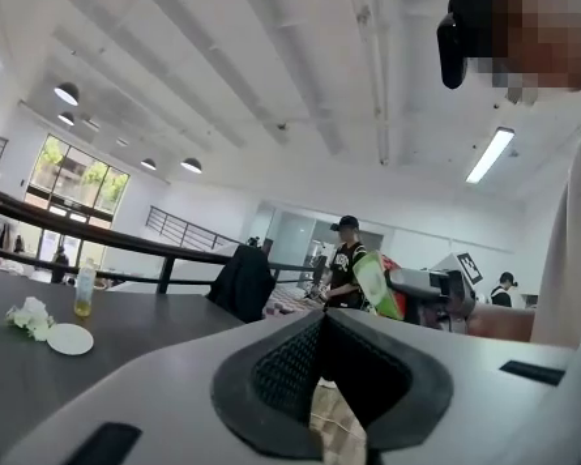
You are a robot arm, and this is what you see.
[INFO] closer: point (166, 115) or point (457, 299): point (457, 299)
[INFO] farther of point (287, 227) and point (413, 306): point (287, 227)
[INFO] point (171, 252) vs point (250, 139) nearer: point (171, 252)
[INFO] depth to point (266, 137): 4.64 metres
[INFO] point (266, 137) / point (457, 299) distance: 5.14 metres
